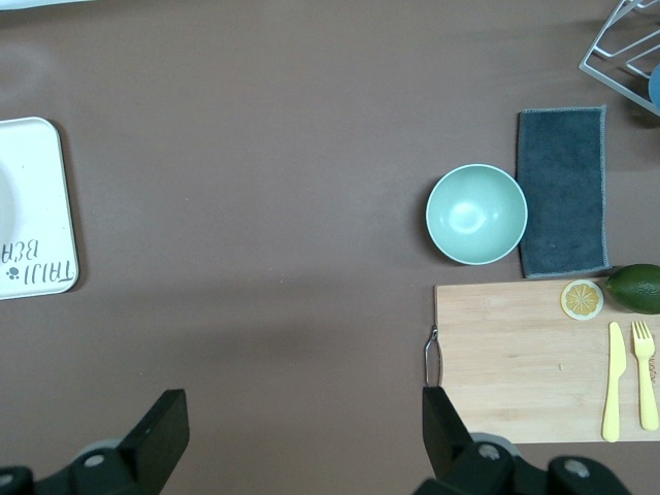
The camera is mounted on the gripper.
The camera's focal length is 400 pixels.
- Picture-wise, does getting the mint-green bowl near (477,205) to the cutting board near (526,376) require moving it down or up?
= down
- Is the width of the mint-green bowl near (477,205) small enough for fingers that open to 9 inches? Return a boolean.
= True
